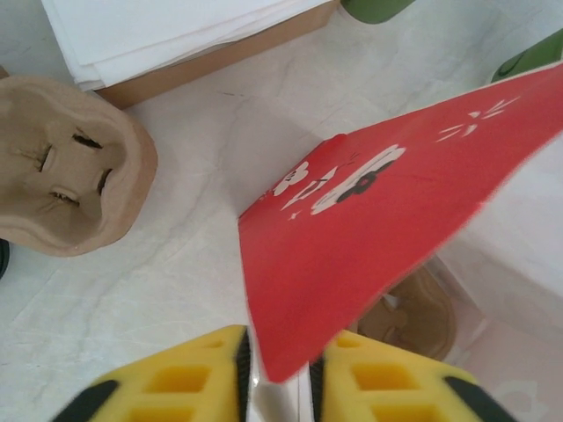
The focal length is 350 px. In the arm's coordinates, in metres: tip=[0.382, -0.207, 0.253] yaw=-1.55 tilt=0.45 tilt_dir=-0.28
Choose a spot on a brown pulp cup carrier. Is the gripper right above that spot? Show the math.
Brown pulp cup carrier: at (79, 160)
Going straight down, the gripper lands at: (242, 243)
Error right in the image ≈ -0.122 m
Error up in the image ≈ 0.071 m
Image right, in the arm's axes = (cos(yaw), sin(yaw)) = (cos(-1.55), sin(-1.55)) = (0.021, -1.000)
Image up, in the arm's axes = (-sin(yaw), cos(yaw)) = (1.000, 0.021)
Move = error right × image right + error up × image up = -0.122 × (0.021, -1.000) + 0.071 × (1.000, 0.021) = (0.068, 0.123) m
Goal = tip + move = (0.382, -0.207) + (0.068, 0.123) = (0.450, -0.084) m
Distance to move = √(0.068² + 0.123²) = 0.141 m
Lined up (within 0.02 m)? 0.141 ≥ 0.02, so no
